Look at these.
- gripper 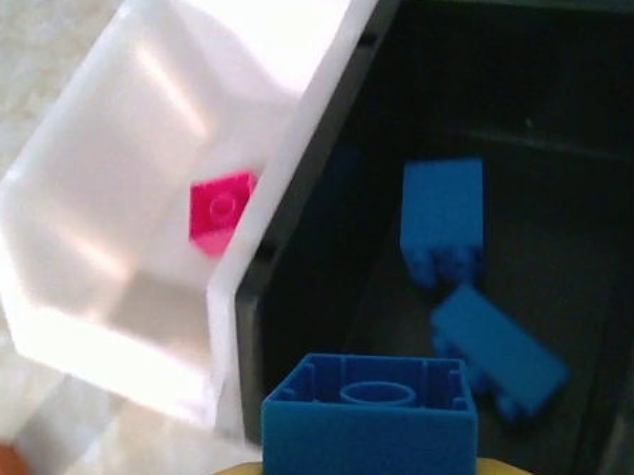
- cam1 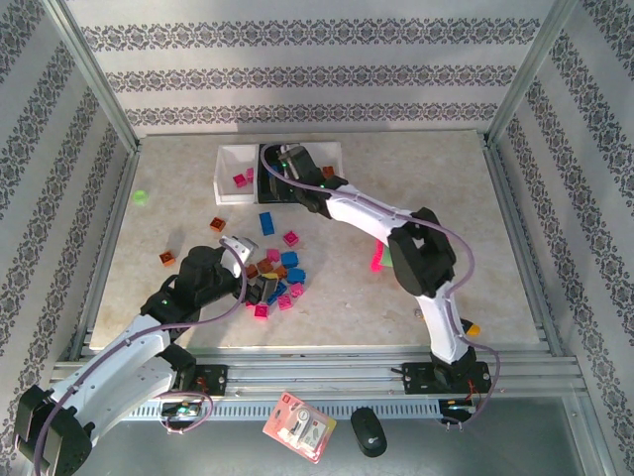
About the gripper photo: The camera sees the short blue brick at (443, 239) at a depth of 21 cm.
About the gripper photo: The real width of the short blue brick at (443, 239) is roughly 3 cm.
